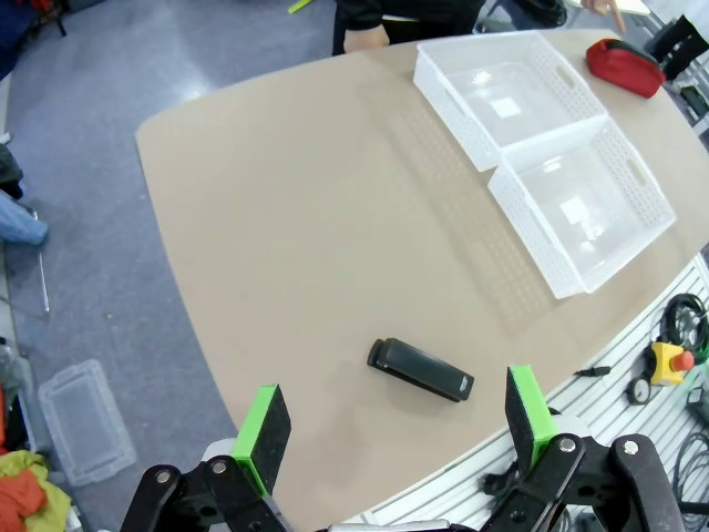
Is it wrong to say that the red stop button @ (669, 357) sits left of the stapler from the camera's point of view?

yes

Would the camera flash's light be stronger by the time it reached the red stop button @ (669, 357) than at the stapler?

no

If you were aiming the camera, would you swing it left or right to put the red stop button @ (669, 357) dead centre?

right

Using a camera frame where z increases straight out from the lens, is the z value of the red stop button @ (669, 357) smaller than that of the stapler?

no

